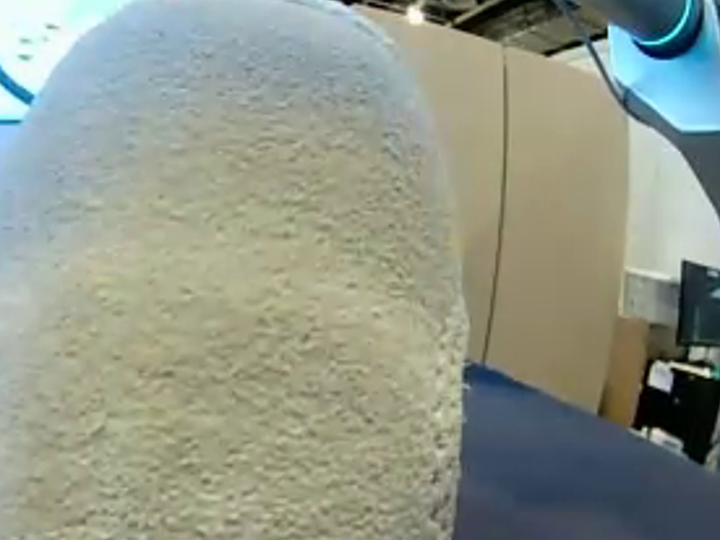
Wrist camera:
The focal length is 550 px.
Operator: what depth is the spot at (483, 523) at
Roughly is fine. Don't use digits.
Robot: twenty-one centimetres
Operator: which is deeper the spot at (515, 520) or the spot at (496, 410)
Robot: the spot at (496, 410)
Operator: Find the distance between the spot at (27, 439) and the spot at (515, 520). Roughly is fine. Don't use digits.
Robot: twenty-two centimetres
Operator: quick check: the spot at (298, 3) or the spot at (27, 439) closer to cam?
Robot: the spot at (27, 439)
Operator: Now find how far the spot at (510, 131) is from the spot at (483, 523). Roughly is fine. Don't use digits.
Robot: two hundred fifty-six centimetres
